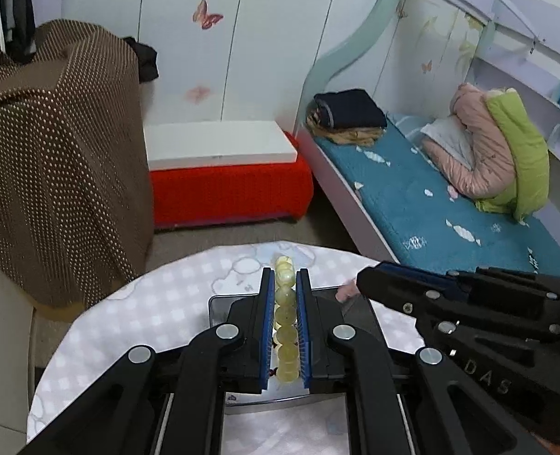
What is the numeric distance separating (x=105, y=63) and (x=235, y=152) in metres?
0.621

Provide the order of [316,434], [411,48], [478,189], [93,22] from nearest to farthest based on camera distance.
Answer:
[316,434], [93,22], [478,189], [411,48]

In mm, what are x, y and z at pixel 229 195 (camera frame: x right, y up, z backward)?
(-201, 128, -1114)

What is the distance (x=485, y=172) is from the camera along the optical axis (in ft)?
3.149

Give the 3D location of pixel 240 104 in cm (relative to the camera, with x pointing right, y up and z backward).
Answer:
(-18.5, 56.0, -119.9)

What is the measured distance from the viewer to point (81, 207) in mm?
456

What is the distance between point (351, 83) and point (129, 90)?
41.37 inches

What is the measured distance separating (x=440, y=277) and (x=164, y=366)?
135mm

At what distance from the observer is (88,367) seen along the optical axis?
0.206 m

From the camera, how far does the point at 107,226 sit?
0.503 meters

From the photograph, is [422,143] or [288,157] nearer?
[288,157]

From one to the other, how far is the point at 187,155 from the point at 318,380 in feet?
3.396

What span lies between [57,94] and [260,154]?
0.812 meters

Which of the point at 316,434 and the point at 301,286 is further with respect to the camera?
the point at 316,434

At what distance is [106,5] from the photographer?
662 mm

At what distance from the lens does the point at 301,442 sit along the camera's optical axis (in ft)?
0.664

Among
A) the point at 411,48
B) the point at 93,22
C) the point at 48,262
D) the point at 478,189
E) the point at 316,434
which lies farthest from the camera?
the point at 411,48

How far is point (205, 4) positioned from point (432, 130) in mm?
1173

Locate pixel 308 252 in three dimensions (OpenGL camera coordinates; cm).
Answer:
(3.6, -3.2, -36.2)

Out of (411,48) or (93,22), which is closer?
(93,22)

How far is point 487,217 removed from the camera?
1019 millimetres

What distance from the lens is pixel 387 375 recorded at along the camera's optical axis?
6.2 cm

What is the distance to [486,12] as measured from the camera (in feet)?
3.211
